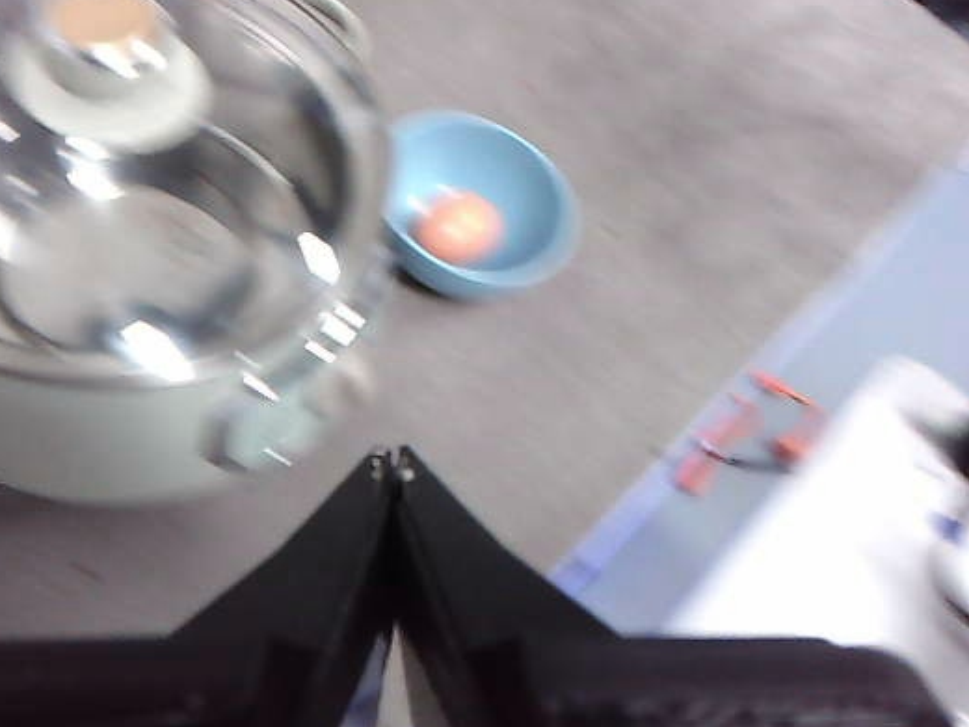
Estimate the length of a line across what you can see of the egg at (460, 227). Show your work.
Real size ≈ 4.5 cm
Opposite edges: (435, 202), (486, 253)
Apparent size = √((486 − 435)² + (253 − 202)²) = 72 px
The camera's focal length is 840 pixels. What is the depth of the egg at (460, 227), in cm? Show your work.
Depth = focal length × real size / apparent size = 840 × 4.5 / 72 = 52.5 cm
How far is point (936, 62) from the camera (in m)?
0.776
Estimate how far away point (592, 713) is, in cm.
5.2
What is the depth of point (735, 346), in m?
0.550
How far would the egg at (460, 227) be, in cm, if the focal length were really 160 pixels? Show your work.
Depth = focal length × real size / apparent size = 160 × 4.5 / 72 = 10.0 cm
